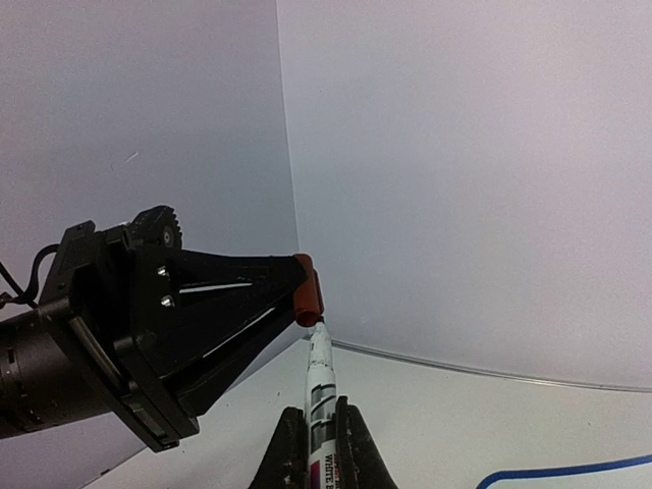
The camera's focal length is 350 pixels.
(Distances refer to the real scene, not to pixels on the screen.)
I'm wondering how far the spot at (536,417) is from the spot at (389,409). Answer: 25.3 centimetres
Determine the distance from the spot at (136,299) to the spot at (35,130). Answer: 40.5 centimetres
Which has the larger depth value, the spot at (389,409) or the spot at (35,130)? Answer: the spot at (389,409)
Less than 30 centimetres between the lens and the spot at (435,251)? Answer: no
